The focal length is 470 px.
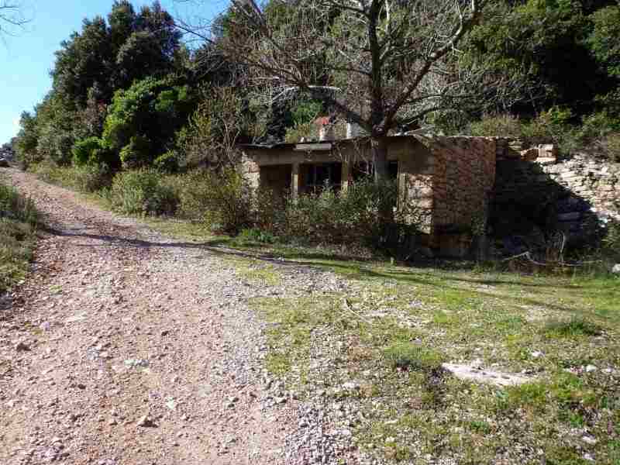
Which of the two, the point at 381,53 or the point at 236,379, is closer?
the point at 236,379

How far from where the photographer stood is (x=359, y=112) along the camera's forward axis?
1163cm

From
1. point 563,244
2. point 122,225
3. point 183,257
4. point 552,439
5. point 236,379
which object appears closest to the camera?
point 552,439

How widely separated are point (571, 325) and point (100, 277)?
563cm

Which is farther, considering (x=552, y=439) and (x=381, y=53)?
(x=381, y=53)

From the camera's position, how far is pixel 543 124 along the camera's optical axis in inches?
544

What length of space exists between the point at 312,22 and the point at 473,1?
138 inches

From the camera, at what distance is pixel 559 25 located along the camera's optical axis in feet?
47.2

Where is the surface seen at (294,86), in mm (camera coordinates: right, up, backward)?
(-324, 3128, -10078)

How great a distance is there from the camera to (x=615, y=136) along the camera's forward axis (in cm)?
1226

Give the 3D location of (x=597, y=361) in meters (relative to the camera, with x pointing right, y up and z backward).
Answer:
(2.28, -1.02, -3.73)

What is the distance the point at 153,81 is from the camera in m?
20.1

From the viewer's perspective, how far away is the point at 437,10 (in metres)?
10.1

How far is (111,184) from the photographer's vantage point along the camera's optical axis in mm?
18938

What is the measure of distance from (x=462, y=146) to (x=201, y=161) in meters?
8.73

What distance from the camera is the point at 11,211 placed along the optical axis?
8812 millimetres

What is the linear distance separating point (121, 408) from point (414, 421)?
1.88 metres

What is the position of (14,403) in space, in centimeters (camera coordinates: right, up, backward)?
(-192, -111, -306)

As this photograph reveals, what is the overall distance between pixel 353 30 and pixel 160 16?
9336mm

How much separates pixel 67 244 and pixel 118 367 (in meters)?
5.43

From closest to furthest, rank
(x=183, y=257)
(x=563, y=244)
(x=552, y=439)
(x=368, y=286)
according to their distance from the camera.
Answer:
(x=552, y=439), (x=368, y=286), (x=183, y=257), (x=563, y=244)

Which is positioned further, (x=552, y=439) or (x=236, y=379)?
(x=236, y=379)

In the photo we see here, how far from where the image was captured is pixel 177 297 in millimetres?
5613
